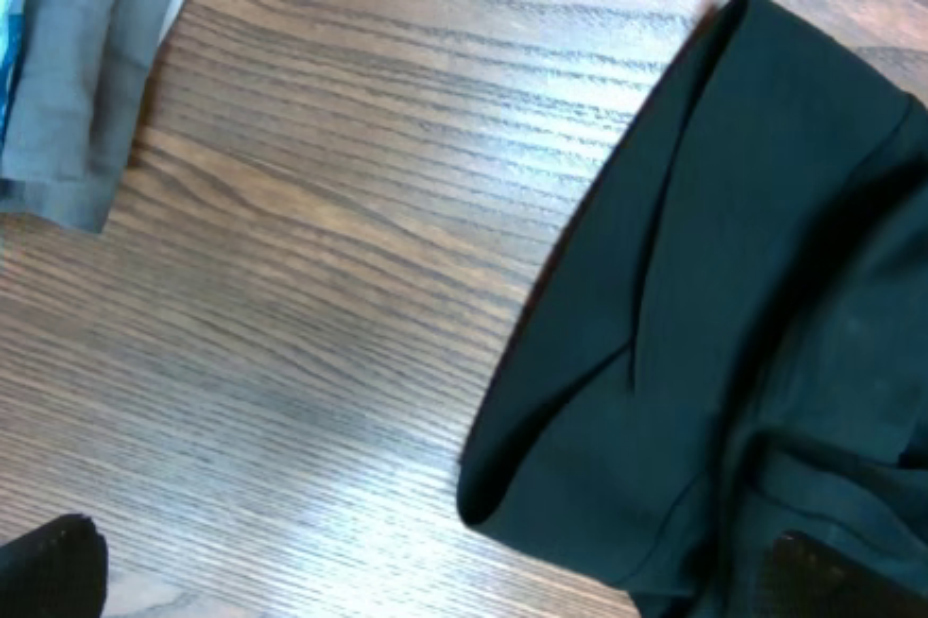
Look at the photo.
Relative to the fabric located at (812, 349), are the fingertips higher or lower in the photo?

lower

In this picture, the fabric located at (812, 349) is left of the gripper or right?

right

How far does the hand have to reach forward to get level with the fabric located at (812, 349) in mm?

130

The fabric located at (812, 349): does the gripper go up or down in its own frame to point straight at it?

down

